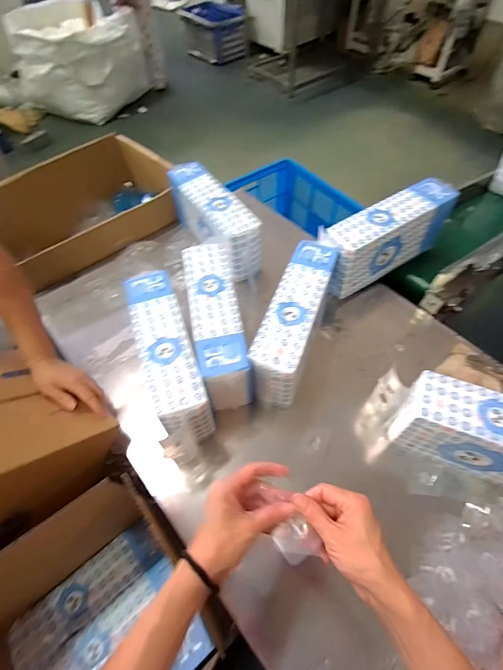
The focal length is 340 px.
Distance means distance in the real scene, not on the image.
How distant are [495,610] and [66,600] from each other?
75.8 cm

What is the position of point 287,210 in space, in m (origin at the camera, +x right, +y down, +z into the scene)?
(0.237, -0.816, 2.236)

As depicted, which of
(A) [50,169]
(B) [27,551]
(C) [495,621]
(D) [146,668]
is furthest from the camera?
(A) [50,169]

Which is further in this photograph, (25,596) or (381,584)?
(25,596)

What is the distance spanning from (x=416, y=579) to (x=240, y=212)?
0.811 m

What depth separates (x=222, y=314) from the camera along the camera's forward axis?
2.180 ft

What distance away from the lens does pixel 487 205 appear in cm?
134.6

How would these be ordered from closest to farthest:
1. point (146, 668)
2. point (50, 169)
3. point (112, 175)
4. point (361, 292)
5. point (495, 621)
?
point (146, 668) < point (495, 621) < point (361, 292) < point (50, 169) < point (112, 175)

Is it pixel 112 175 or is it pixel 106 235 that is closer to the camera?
pixel 106 235

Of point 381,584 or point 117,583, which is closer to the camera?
point 381,584

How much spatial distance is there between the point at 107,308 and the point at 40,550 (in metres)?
0.541

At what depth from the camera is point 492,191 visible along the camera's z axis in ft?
4.282

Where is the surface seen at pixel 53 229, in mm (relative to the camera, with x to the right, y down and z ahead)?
(-714, -382, 1234)

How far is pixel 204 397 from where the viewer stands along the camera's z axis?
1.866ft

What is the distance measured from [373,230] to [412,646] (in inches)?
27.20

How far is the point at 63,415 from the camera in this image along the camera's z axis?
613mm

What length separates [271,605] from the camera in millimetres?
553

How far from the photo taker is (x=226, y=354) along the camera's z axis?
0.612m

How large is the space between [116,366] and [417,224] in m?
0.780

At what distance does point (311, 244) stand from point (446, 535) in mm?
606

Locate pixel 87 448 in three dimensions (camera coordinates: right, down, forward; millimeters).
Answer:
(-294, 205, 613)

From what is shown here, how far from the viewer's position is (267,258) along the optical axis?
0.996 meters

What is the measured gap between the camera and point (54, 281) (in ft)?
3.004
